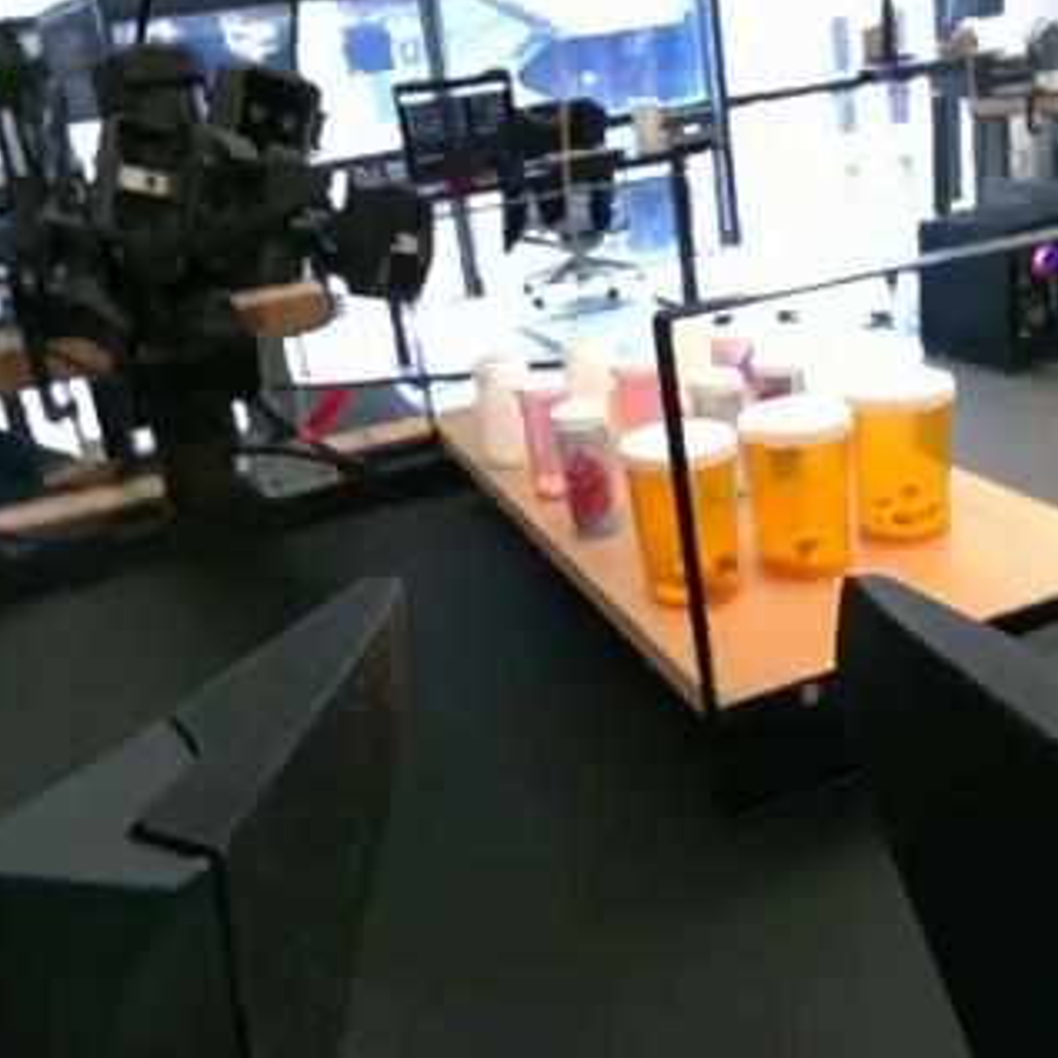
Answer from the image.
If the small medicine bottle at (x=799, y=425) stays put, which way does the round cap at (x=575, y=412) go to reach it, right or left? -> Right
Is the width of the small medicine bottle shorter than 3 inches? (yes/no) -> Yes
